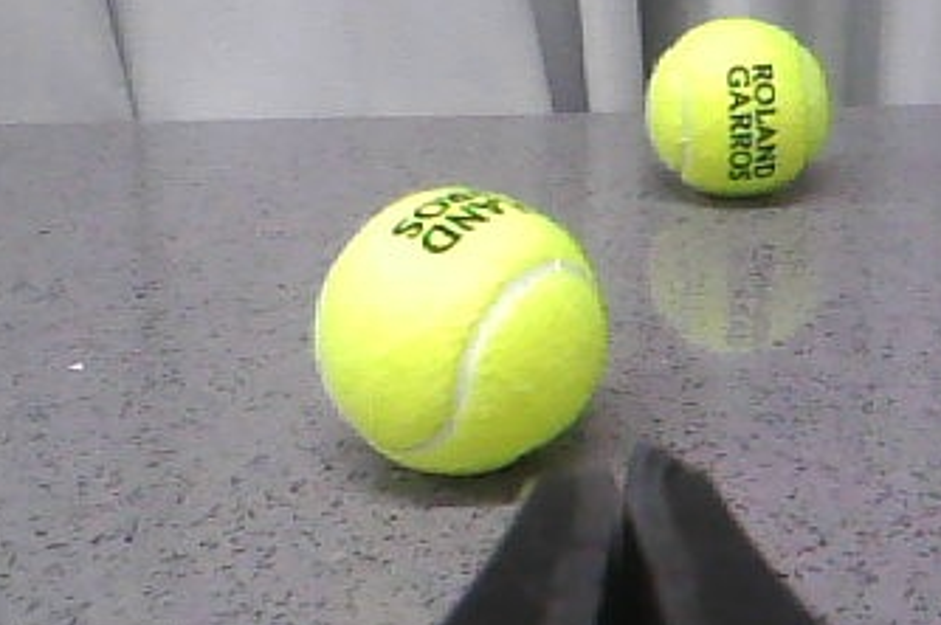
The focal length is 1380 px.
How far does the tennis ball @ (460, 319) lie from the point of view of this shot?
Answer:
30.0 cm
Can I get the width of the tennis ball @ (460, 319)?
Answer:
6.6 cm
